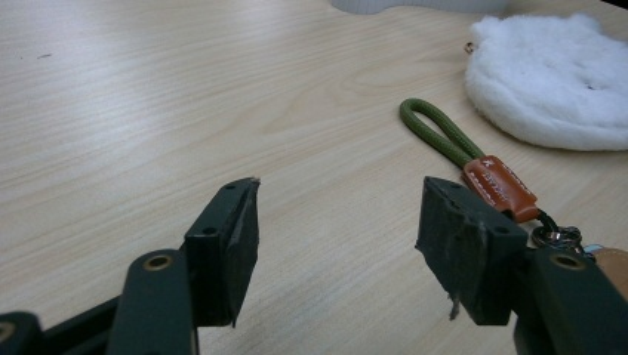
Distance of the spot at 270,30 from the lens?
286 millimeters.
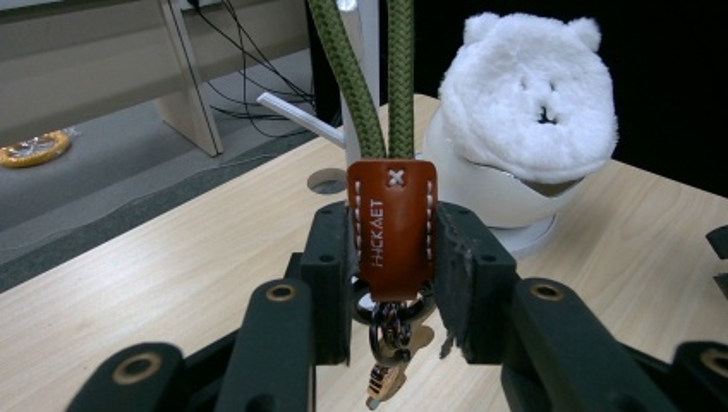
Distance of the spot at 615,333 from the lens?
264 millimeters.
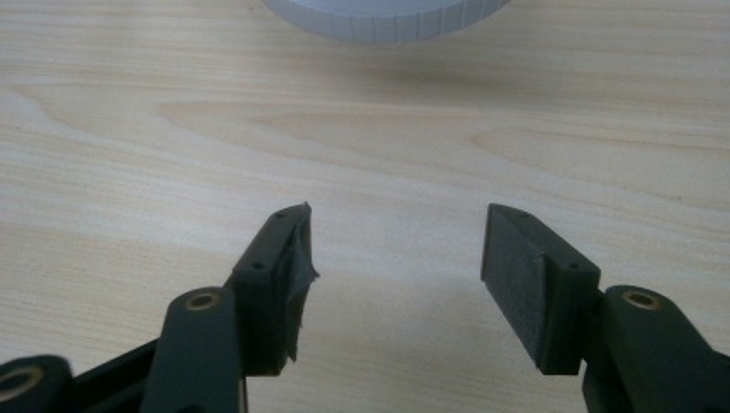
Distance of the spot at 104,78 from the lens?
190 millimeters.
